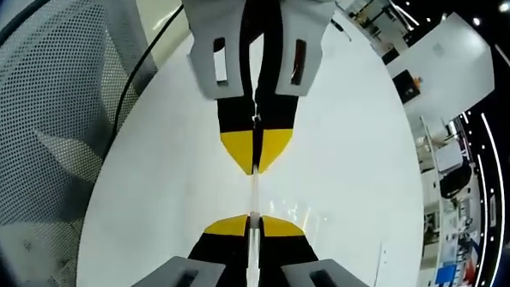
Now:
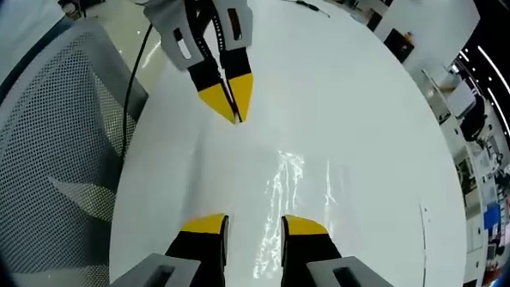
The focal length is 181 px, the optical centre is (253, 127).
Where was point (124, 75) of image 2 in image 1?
[139, 43]
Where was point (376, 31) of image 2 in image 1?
[389, 65]
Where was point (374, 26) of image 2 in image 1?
[389, 60]
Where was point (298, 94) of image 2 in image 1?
[302, 113]
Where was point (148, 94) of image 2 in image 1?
[156, 69]
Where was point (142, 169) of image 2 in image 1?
[135, 149]
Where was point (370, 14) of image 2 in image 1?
[388, 47]
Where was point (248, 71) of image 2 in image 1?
moved
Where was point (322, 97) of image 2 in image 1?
[323, 121]
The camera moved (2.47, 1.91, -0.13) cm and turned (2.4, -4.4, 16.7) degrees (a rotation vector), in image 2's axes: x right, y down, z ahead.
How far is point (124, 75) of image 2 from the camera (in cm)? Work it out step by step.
In image 1: (139, 43)
Lens distortion: too large to triangulate
Depth ≈ 21.0 cm
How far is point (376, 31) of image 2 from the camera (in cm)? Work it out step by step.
In image 1: (389, 65)
Lens distortion: too large to triangulate
Depth ≈ 197.2 cm
